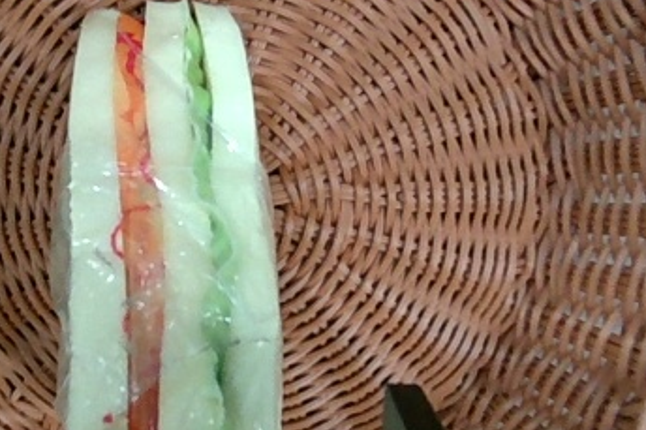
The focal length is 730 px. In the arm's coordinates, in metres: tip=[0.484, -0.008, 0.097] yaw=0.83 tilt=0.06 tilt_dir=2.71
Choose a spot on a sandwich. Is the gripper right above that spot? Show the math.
Sandwich: pixel (168, 322)
Going straight down, the gripper lands at: (174, 395)
Error right in the picture ≈ -0.001 m
Error up in the picture ≈ 0.016 m
Picture right, in the arm's axes = (cos(yaw), sin(yaw)) = (cos(0.83), sin(0.83)) = (0.675, 0.738)
Picture up, in the arm's axes = (-sin(yaw), cos(yaw)) = (-0.738, 0.675)
Move = error right · picture right + error up · picture up = -0.001 · (0.675, 0.738) + 0.016 · (-0.738, 0.675) = (-0.012, 0.010) m
New position = tip + move = (0.484, -0.008) + (-0.012, 0.010) = (0.472, 0.002) m
Length of the move = √((-0.012)² + 0.010²) = 0.016 m
Lined up (within 0.02 m)? 0.016 < 0.02, so yes
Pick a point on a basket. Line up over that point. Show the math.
Basket: pixel (524, 77)
Going straight down, the gripper lands at: (174, 395)
Error right in the picture ≈ 0.109 m
Error up in the picture ≈ 0.069 m
Picture right, in the arm's axes = (cos(yaw), sin(yaw)) = (cos(0.83), sin(0.83)) = (0.675, 0.738)
Picture up, in the arm's axes = (-sin(yaw), cos(yaw)) = (-0.738, 0.675)
Move = error right · picture right + error up · picture up = 0.109 · (0.675, 0.738) + 0.069 · (-0.738, 0.675) = (0.023, 0.127) m
New position = tip + move = (0.484, -0.008) + (0.023, 0.127) = (0.507, 0.119) m
Length of the move = √(0.023² + 0.127²) = 0.129 m
Lined up before the move (within 0.02 m)? 0.129 ≥ 0.02, so no
